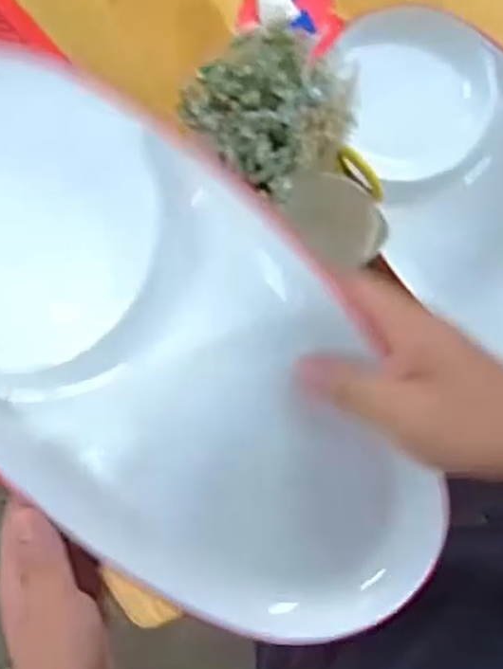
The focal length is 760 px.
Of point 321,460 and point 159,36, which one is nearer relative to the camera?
point 321,460

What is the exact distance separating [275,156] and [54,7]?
0.350 m

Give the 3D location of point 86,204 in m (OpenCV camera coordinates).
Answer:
(-0.075, -0.058, 0.334)

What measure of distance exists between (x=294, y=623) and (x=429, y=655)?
6.4 cm

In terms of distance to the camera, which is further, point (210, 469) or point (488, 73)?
point (488, 73)

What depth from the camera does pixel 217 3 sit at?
0.675 meters

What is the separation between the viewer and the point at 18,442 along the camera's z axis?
1.197 feet

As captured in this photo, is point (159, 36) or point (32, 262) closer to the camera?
point (32, 262)

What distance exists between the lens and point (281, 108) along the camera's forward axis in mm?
444

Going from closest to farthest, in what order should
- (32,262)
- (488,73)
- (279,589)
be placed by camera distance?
(32,262), (279,589), (488,73)

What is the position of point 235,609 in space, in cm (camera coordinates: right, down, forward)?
(-0.9, 13.9, 38.1)

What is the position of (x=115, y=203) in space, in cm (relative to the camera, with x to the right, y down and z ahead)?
(-6.1, -5.8, 33.3)

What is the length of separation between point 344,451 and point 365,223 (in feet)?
0.585

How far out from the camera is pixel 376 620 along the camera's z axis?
1.247ft

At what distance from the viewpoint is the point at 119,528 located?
1.247 feet

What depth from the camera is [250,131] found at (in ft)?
1.475

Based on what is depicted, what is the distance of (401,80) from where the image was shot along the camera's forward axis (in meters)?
0.648

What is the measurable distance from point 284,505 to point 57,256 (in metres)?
0.168

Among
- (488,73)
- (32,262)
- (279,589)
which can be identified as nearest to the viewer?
(32,262)

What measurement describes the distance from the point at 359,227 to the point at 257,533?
0.703 feet

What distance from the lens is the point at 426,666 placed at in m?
0.362

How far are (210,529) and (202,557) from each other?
0.015 meters

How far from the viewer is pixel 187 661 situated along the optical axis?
4.366ft
